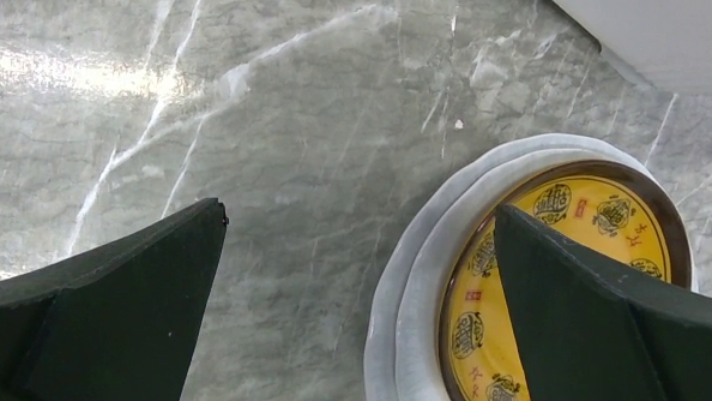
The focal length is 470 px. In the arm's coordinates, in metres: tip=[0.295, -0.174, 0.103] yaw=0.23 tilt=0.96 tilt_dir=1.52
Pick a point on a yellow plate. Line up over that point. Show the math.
Yellow plate: at (603, 204)
Spot straight below the gripper: (297, 195)
Offset right in the picture ≈ 0.149 m
Offset up in the picture ≈ -0.003 m
Picture right, in the arm's axes = (cos(yaw), sin(yaw)) = (cos(0.23), sin(0.23)) = (0.974, 0.228)
Picture up, in the arm's axes = (-sin(yaw), cos(yaw)) = (-0.228, 0.974)
Move = offset right × picture right + offset up × picture up = 0.149 × (0.974, 0.228) + (-0.003) × (-0.228, 0.974) = (0.146, 0.031) m
Target = tip + move = (0.295, -0.174) + (0.146, 0.031) = (0.441, -0.143) m
Distance to move = √(0.146² + 0.031²) = 0.149 m
Already lined up (within 0.02 m)? 0.149 ≥ 0.02, so no
